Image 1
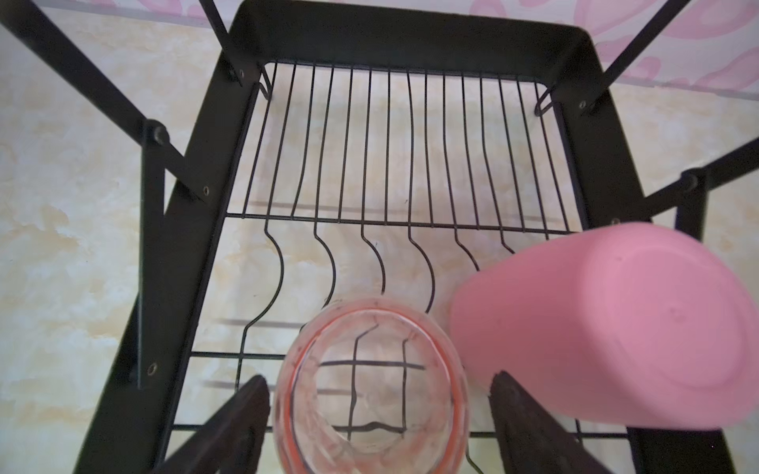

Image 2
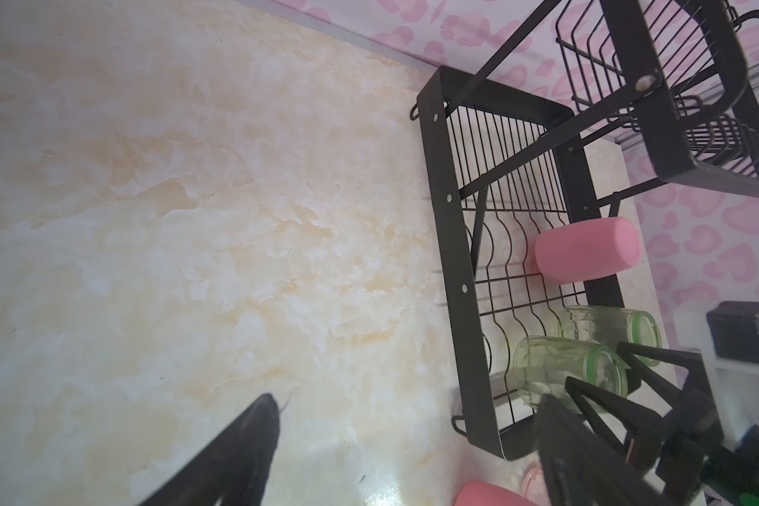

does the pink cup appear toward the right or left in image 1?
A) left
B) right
B

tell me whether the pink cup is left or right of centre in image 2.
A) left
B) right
B

